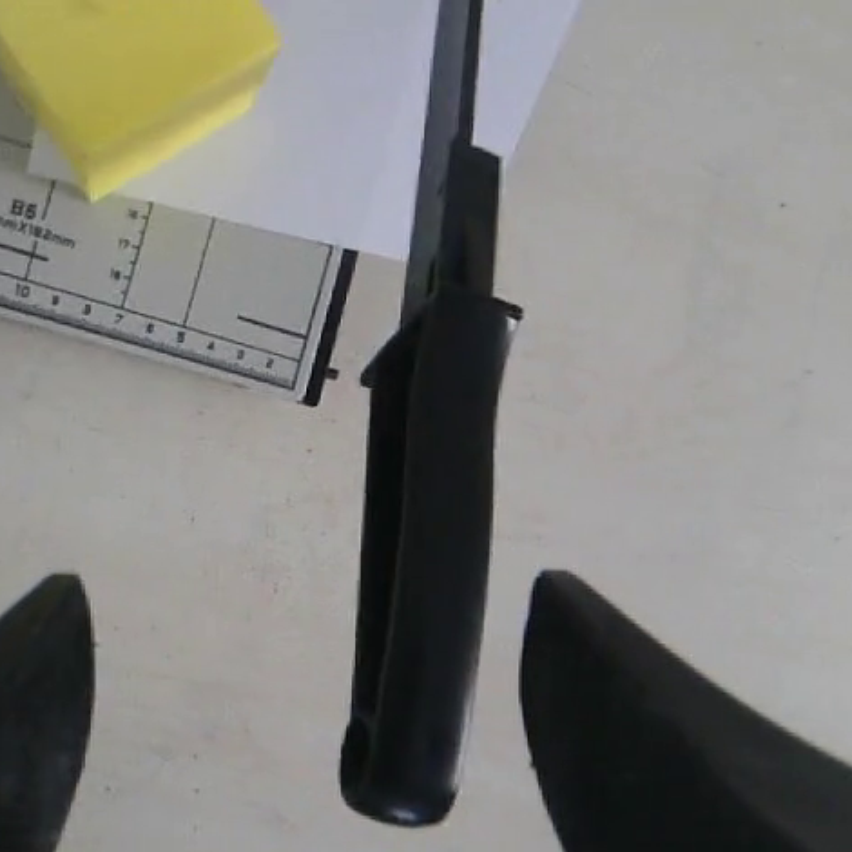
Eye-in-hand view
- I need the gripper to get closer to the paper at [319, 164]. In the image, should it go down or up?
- up
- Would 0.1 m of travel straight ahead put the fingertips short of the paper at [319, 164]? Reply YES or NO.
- YES
